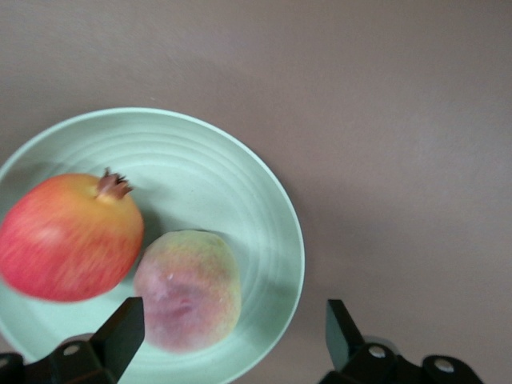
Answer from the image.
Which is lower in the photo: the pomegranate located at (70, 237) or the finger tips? The finger tips are lower in the photo.
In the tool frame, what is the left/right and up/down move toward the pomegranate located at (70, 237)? That's 8.8 cm left and 3.7 cm up.
